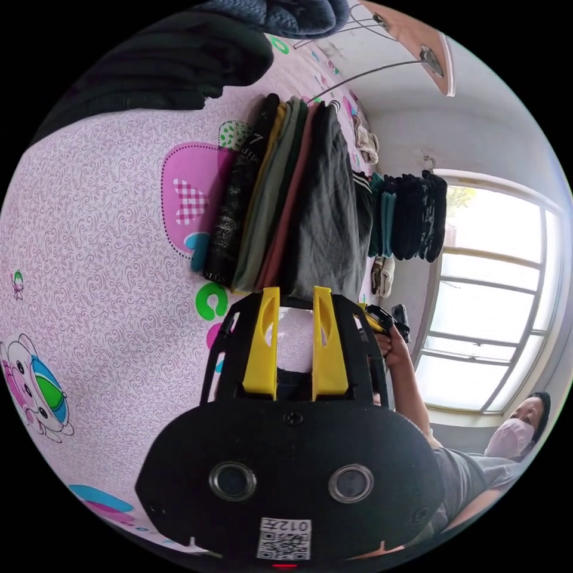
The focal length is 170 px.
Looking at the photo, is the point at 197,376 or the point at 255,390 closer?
the point at 255,390

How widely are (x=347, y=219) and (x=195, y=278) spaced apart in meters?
0.23

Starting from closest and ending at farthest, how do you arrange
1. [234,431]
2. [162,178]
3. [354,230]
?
[234,431] < [162,178] < [354,230]

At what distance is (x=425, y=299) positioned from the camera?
1.31 m

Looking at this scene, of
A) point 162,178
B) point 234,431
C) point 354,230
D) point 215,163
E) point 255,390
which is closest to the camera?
point 234,431

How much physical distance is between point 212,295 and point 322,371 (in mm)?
167

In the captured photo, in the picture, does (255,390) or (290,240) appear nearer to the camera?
(255,390)

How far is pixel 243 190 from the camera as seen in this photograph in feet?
0.60

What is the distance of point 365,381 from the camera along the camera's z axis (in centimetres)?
6.2

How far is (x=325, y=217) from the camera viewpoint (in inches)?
8.16

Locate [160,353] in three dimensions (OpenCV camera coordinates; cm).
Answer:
(-13.7, 6.6, 14.0)

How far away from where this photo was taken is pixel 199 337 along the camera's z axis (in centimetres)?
17.8

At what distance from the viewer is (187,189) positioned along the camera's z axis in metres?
0.14

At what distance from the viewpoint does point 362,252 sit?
0.35m

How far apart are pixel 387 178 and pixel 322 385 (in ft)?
2.78

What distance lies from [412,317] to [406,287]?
1.105ft

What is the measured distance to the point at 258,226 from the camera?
0.19m

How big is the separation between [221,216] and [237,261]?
0.06 metres

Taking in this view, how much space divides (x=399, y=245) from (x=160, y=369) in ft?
2.54

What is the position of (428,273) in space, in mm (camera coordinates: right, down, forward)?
(1286, -162, 1220)

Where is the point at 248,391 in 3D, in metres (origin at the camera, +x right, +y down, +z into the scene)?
(-0.017, 0.042, 0.062)

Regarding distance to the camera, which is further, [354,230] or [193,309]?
[354,230]

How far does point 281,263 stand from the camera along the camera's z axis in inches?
7.68
